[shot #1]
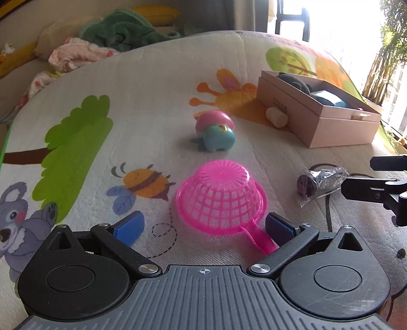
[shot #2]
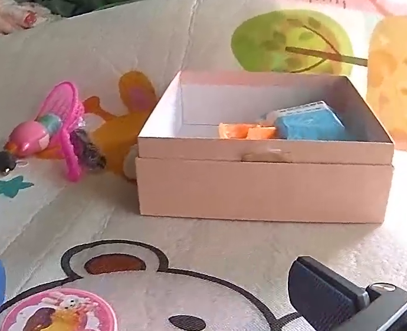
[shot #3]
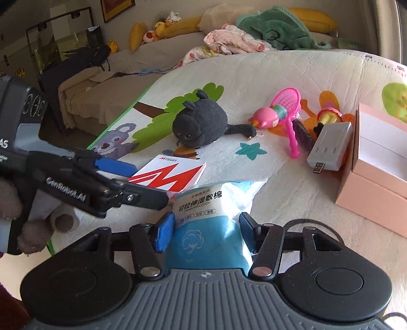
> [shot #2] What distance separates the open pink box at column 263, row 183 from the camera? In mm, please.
About 327 millimeters.
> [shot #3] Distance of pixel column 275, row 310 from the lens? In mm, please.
About 39 millimeters.
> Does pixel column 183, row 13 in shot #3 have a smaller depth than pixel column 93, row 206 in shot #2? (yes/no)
No.
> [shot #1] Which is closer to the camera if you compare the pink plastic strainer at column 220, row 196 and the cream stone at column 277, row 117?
The pink plastic strainer.
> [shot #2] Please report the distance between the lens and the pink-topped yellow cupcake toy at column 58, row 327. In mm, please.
About 187 millimeters.
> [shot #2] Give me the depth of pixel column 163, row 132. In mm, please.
About 420 millimeters.
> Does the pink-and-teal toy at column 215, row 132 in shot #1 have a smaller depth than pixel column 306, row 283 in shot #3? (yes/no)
No.
